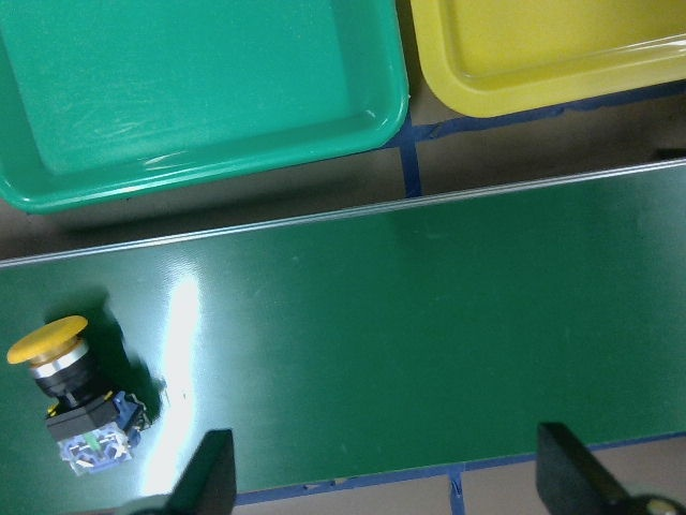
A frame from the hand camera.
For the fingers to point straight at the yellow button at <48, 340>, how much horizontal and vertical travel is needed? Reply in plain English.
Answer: You'd go 15.8 centimeters left and 0.7 centimeters up.
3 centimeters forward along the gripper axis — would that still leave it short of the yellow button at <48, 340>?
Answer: Yep
